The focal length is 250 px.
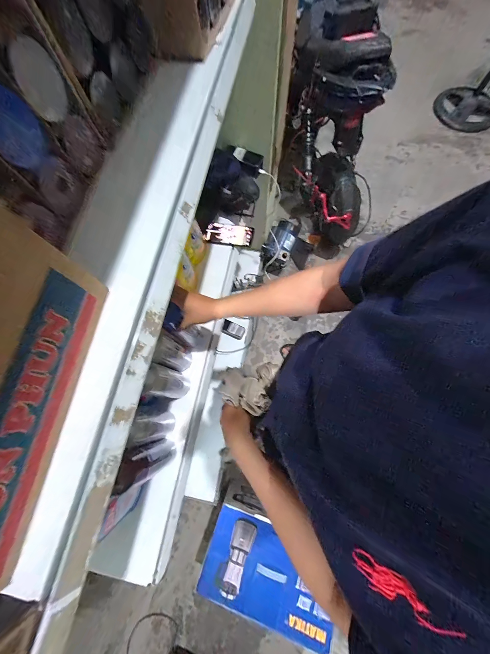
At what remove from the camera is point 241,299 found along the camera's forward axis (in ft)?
1.458

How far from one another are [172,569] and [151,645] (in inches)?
8.51

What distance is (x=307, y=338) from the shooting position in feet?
1.389

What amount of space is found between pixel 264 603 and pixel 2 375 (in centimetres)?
99.0

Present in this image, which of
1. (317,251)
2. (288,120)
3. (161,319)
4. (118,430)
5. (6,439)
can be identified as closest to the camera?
(6,439)

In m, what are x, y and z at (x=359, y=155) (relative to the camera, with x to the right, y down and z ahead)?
(0.780, -1.164, 1.668)

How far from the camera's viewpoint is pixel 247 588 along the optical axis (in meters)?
0.750

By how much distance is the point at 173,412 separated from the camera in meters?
0.630

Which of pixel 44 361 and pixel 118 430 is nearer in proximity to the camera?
pixel 44 361

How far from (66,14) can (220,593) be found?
1.247 m

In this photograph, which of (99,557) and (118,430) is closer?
(118,430)

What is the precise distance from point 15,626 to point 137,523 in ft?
1.704

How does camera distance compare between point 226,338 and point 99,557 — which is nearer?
point 99,557

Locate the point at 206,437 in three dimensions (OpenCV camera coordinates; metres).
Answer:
(-0.164, 0.477, 1.062)

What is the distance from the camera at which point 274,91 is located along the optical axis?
2.260ft

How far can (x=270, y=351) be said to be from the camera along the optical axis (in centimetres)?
130.0

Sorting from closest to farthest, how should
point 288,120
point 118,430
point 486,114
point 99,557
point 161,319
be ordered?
point 118,430 → point 161,319 → point 99,557 → point 288,120 → point 486,114

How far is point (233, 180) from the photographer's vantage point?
2.310ft

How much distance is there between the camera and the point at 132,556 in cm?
56.6

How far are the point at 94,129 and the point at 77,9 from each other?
11.0 centimetres

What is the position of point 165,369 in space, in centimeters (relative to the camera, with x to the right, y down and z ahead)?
(-17.0, 9.1, 52.7)

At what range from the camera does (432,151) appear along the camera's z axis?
1652 mm

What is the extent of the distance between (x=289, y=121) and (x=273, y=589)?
1.822 meters
